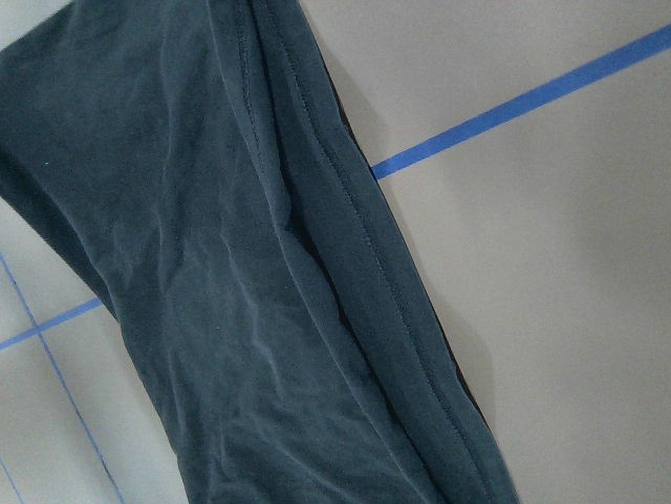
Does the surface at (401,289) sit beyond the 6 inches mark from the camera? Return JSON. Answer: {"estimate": true}
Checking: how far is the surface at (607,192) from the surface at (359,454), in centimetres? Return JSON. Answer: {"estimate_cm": 26.4}
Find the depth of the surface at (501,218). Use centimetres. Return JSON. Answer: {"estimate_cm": 28.2}
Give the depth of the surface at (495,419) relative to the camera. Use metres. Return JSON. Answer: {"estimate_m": 0.320}
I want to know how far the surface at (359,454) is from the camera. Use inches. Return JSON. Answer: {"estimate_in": 15.2}
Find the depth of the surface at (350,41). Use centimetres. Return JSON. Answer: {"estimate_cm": 29.9}
